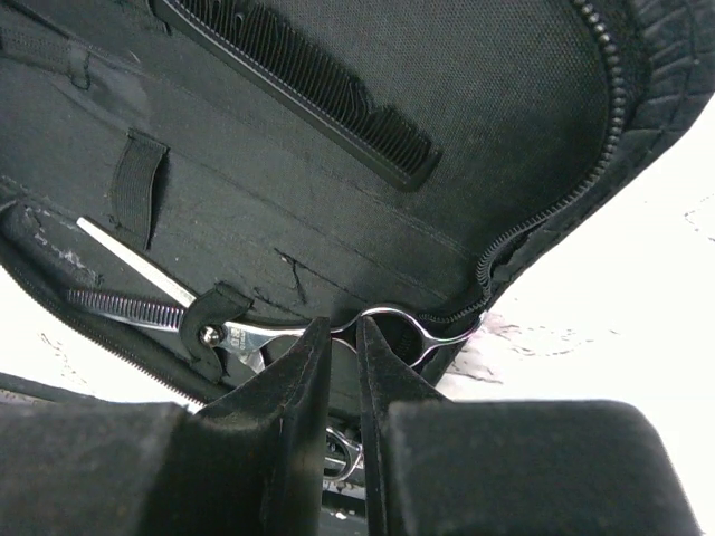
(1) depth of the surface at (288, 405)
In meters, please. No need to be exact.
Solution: 0.08 m
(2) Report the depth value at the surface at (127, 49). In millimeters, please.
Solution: 141 mm
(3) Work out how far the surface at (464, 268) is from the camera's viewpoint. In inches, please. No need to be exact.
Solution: 5 in
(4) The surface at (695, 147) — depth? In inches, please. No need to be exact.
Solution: 5 in
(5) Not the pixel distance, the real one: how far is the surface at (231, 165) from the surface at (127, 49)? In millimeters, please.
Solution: 49 mm
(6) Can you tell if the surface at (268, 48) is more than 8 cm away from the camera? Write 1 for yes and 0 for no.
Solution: 1
